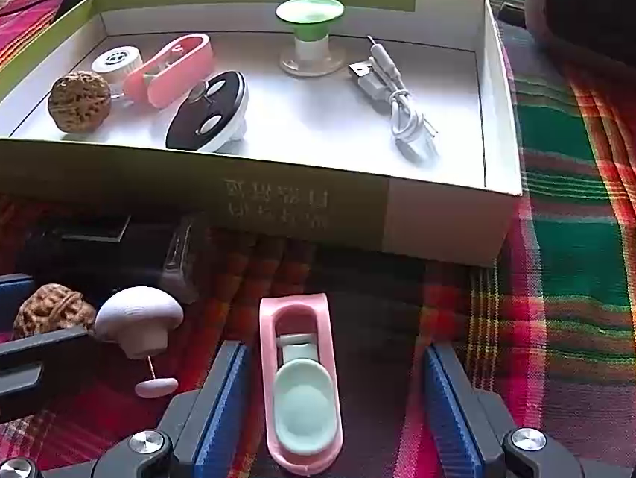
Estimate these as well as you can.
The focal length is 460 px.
If you crop this photo a little at a time from the bottom edge, which of the pink nail clipper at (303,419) or the walnut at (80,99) gets cut off first? the pink nail clipper
Which edge of the photo, right or left, is the walnut farther from? right
Sweeping the walnut closer to the pink nail clipper: fingers go on which side of the walnut, right or left, in the camera view? left
